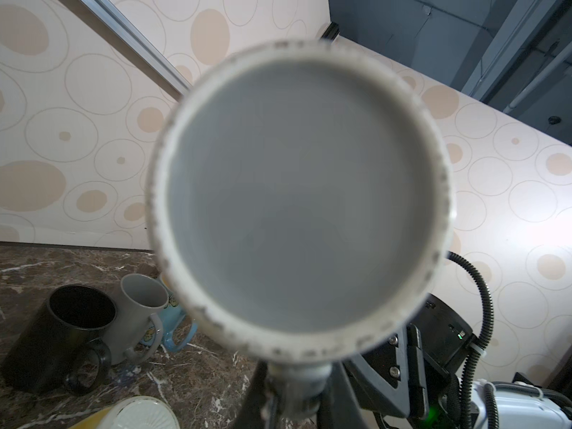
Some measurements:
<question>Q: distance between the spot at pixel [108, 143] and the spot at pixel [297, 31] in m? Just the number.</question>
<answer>0.603</answer>
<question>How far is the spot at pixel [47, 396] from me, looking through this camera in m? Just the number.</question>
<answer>0.319</answer>
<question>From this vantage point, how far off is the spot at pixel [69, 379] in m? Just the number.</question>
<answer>0.328</answer>
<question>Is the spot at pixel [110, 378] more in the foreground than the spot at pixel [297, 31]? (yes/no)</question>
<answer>yes</answer>
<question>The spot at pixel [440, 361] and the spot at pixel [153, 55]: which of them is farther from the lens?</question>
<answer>spot at pixel [153, 55]</answer>
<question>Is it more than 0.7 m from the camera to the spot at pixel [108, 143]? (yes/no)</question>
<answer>no</answer>
